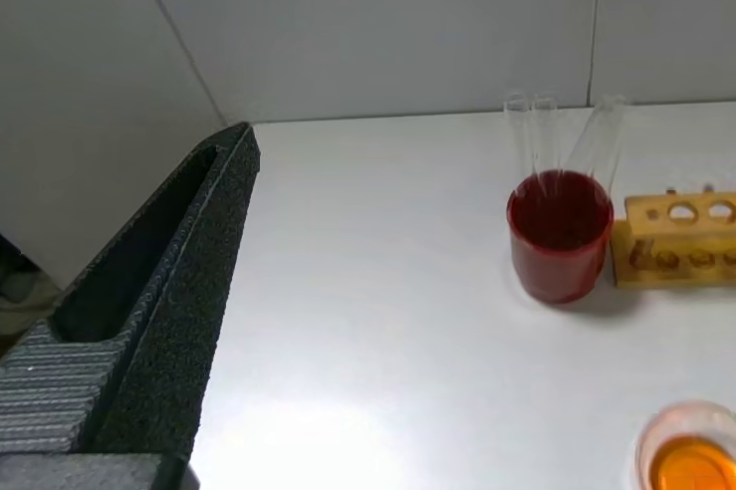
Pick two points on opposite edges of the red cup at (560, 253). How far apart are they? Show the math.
Real size ~ 11.0 cm
Endpoints: (560, 170), (560, 303)
Size in the image = 303 - 170 = 133 px
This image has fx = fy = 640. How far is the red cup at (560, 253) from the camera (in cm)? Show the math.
Depth = focal length * real size / size in the image = 640 * 11.0 / 133 = 52.9 cm
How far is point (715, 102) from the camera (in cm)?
67.4
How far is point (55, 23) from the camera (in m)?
0.636
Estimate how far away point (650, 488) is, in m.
0.441
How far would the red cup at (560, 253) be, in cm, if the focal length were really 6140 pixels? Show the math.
Depth = focal length * real size / size in the image = 6140 * 11.0 / 133 = 507.8 cm
